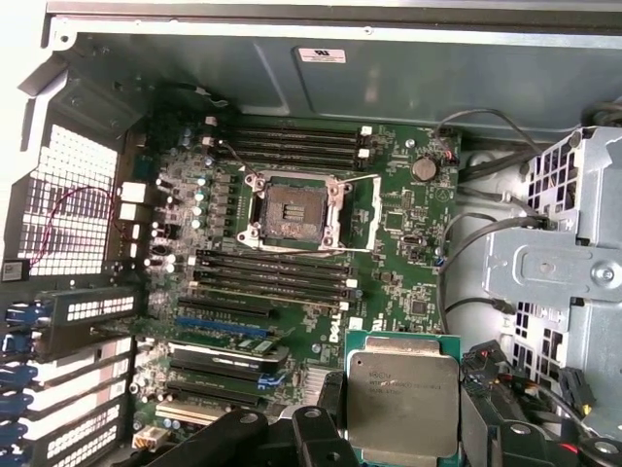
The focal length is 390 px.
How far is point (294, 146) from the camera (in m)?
0.37
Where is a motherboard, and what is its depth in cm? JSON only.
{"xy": [296, 229], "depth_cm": 36.6}
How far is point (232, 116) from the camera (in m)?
0.38
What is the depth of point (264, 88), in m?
0.33
